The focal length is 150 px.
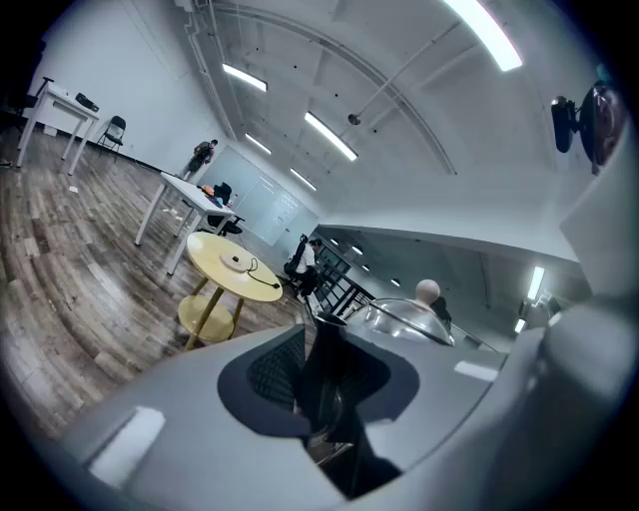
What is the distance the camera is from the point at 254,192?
5.54m

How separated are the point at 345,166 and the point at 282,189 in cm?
288.4

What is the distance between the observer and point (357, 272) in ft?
20.91

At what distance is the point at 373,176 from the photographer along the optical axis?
11.951 feet

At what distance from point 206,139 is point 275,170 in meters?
2.83

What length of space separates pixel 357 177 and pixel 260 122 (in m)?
4.28

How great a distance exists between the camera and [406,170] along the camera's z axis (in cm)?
264.6

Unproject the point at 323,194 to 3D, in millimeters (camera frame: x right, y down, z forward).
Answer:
(284, -2625, 6250)

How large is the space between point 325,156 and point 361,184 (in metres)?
1.48

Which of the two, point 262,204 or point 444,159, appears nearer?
point 444,159

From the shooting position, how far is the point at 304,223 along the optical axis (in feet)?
20.91

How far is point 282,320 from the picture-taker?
1.94m

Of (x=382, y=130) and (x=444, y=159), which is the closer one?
(x=444, y=159)

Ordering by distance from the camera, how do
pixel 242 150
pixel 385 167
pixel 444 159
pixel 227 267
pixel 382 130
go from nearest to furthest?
1. pixel 227 267
2. pixel 444 159
3. pixel 382 130
4. pixel 385 167
5. pixel 242 150

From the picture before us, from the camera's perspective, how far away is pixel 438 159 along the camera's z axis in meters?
1.79

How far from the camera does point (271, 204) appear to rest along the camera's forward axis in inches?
230.34

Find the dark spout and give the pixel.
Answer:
(324, 349)

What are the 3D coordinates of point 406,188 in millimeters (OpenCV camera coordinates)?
(1907, -1420, 2783)
